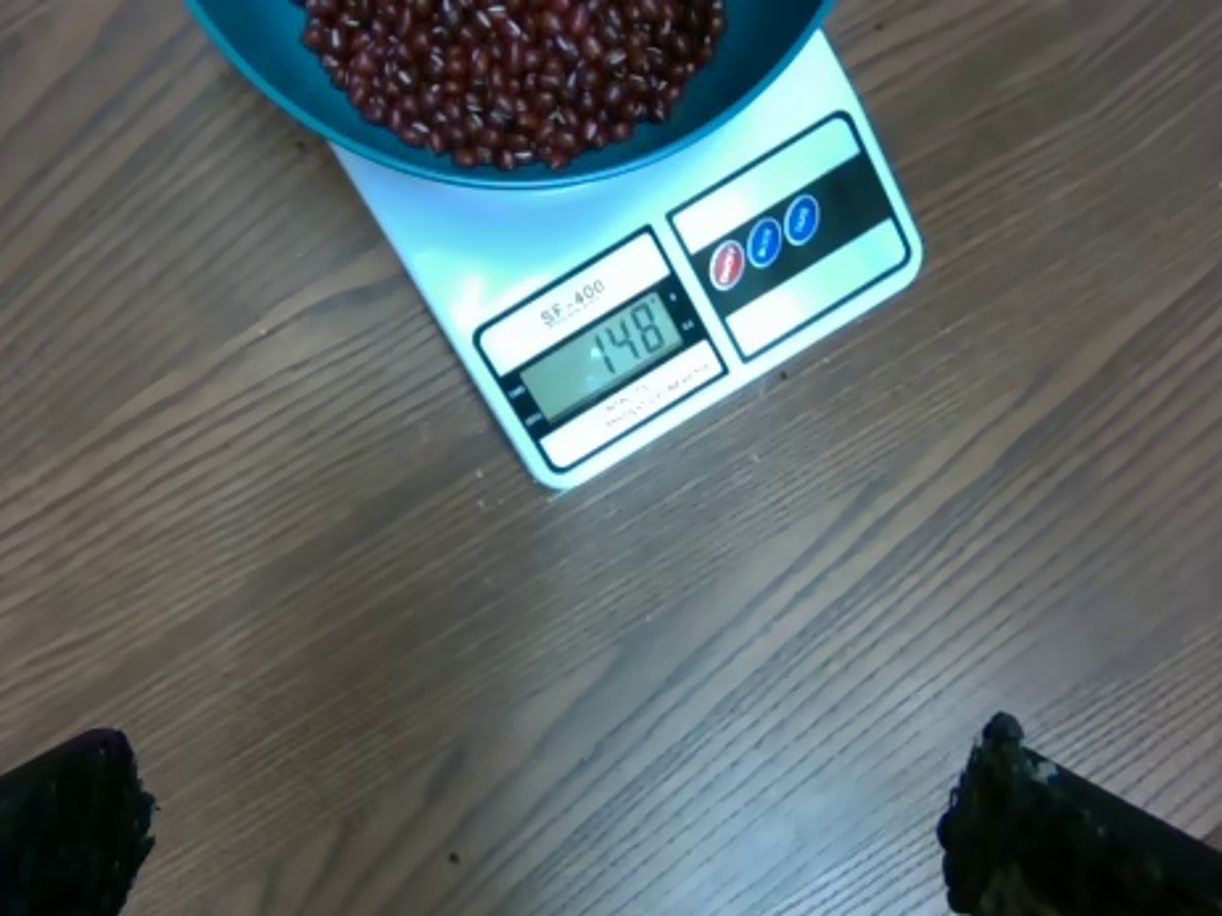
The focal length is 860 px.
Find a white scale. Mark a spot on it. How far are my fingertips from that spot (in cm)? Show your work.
Where the fingertips would meet: at (556, 780), depth ≈ 9.5 cm
White scale: at (624, 291), depth ≈ 28.0 cm
Ahead = object depth - fingertip depth = 28.0 - 9.5 = 18.5 cm
Right of the fingertips ≈ 2.0 cm
Down from the fingertips ≈ -9.4 cm
Distance = sqrt(ahead^2 + right^2 + down^2) = sqrt(18.5^2 + 2.0^2 + (-9.4)^2) = 20.8 cm
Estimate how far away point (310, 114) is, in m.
0.190
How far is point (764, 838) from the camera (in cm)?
32.5
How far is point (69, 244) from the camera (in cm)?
28.6
